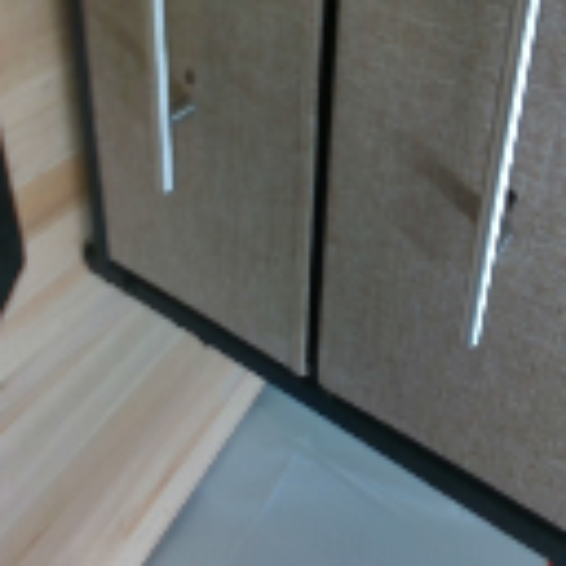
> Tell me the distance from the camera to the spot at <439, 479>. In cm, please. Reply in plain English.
Looks like 34.6cm.
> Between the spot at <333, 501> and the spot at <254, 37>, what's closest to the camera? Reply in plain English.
That would be the spot at <254, 37>.
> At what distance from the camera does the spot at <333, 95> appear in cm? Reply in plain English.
Looks like 30.9cm.
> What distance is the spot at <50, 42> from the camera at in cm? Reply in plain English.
About 42.3cm.
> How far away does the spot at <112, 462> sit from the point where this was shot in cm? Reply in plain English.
Depth: 58.7cm.
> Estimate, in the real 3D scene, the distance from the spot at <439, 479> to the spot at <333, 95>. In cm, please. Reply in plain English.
Looks like 19.0cm.
